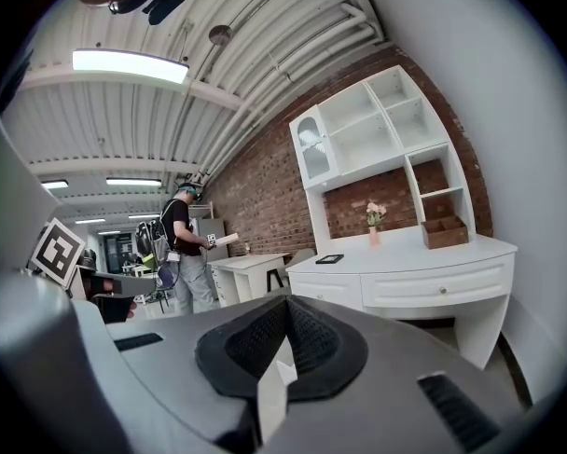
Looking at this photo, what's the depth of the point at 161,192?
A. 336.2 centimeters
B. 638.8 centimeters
A.
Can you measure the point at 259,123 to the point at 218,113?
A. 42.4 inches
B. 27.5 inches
B.
